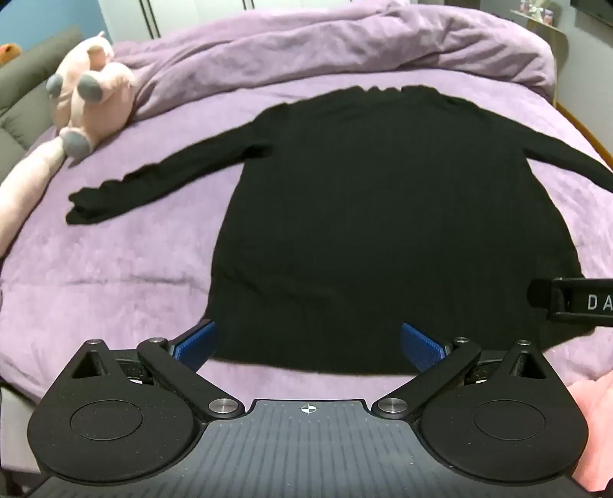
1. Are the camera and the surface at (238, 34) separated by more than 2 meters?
No.
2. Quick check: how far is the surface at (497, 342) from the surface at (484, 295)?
Approx. 0.050 meters.
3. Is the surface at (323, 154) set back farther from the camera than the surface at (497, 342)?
Yes.
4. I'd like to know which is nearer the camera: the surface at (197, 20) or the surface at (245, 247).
The surface at (245, 247).
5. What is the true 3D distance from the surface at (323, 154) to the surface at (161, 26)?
Approx. 2.283 meters.
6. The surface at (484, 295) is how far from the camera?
Approx. 0.244 meters.
